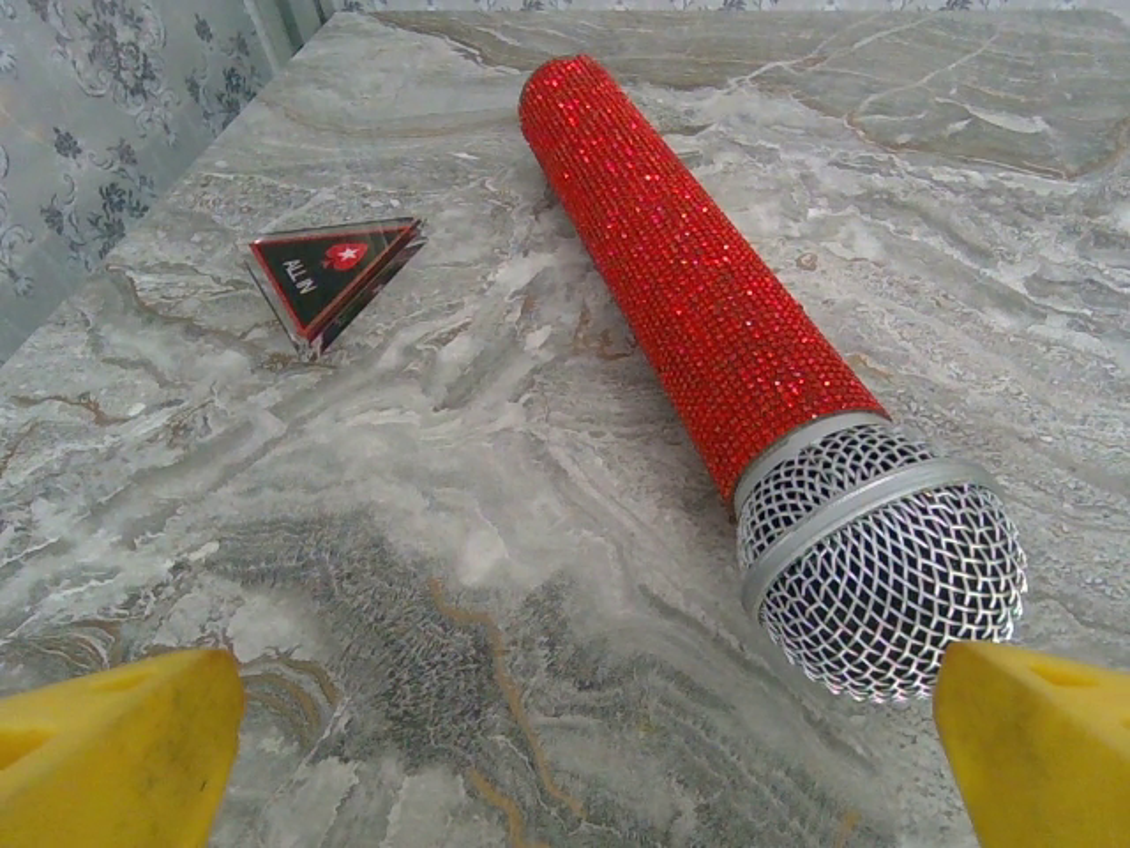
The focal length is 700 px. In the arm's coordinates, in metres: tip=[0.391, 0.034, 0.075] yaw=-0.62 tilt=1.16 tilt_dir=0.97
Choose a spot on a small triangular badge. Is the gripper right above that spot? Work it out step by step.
Small triangular badge: at (338, 272)
Spot straight below the gripper: (599, 790)
Offset right in the picture ≈ -0.084 m
Offset up in the picture ≈ 0.155 m
Picture right, in the arm's axes = (cos(yaw), sin(yaw)) = (cos(-0.62), sin(-0.62)) = (0.814, -0.581)
Picture up, in the arm's axes = (-sin(yaw), cos(yaw)) = (0.581, 0.814)
Move = offset right × picture right + offset up × picture up = -0.084 × (0.814, -0.581) + 0.155 × (0.581, 0.814) = (0.022, 0.175) m
Target = tip + move = (0.391, 0.034) + (0.022, 0.175) = (0.413, 0.209) m
Distance to move = √(0.022² + 0.175²) = 0.176 m
Lined up (within 0.02 m)? 0.176 ≥ 0.02, so no
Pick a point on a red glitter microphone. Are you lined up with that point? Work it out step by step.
Red glitter microphone: at (707, 302)
Spot straight below the gripper: (599, 790)
Offset right in the picture ≈ 0.029 m
Offset up in the picture ≈ 0.094 m
Picture right, in the arm's axes = (cos(yaw), sin(yaw)) = (cos(-0.62), sin(-0.62)) = (0.814, -0.581)
Picture up, in the arm's axes = (-sin(yaw), cos(yaw)) = (0.581, 0.814)
Move = offset right × picture right + offset up × picture up = 0.029 × (0.814, -0.581) + 0.094 × (0.581, 0.814) = (0.078, 0.060) m
Target = tip + move = (0.391, 0.034) + (0.078, 0.060) = (0.469, 0.094) m
Distance to move = √(0.078² + 0.060²) = 0.098 m
Lined up (within 0.02 m)? 0.098 ≥ 0.02, so no
